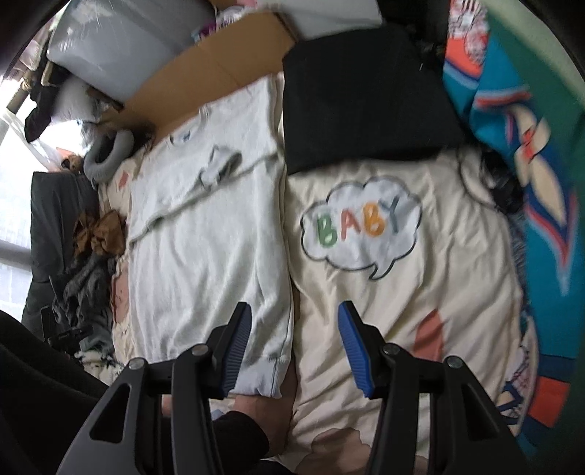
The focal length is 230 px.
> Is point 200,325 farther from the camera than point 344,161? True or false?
True.
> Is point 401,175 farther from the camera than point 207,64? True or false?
False.
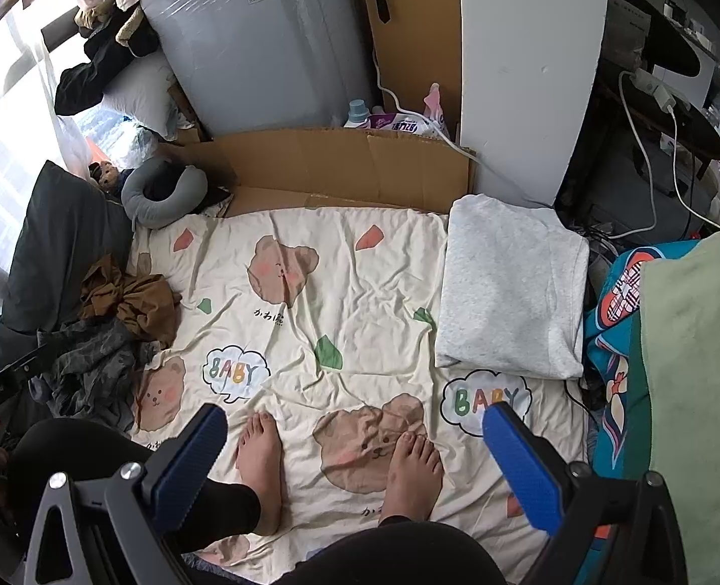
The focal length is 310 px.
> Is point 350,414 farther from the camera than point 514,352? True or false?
True.
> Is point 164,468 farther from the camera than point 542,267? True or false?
False.
